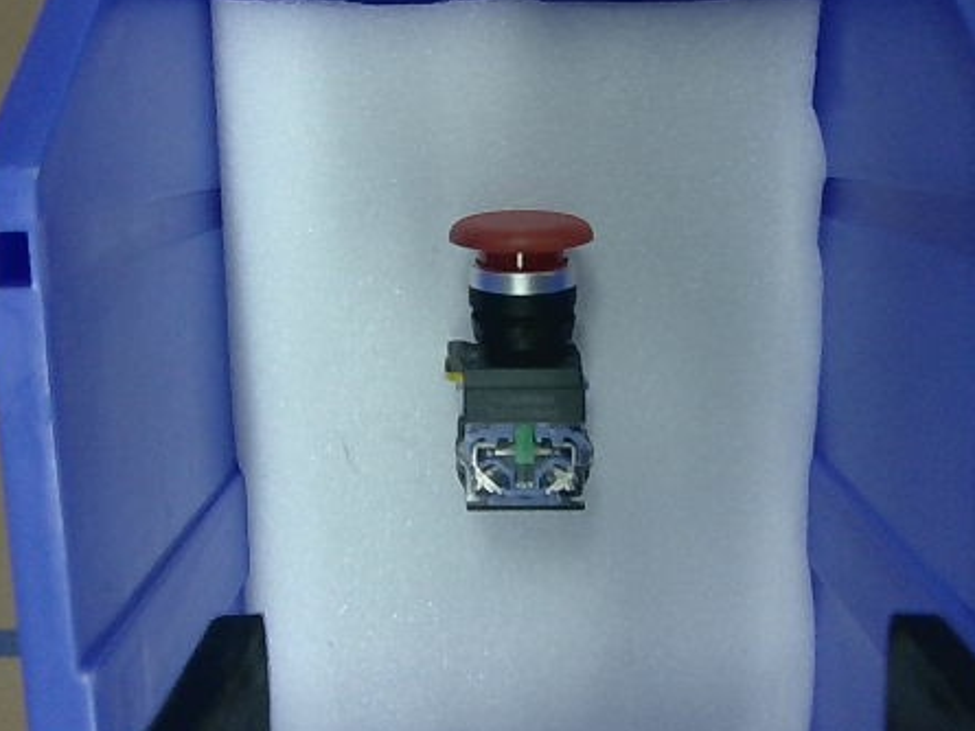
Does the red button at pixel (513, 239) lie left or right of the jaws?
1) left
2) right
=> 1)
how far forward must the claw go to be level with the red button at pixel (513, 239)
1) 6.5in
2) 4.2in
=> 2)
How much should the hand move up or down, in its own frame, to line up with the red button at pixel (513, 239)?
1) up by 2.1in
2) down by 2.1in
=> 1)
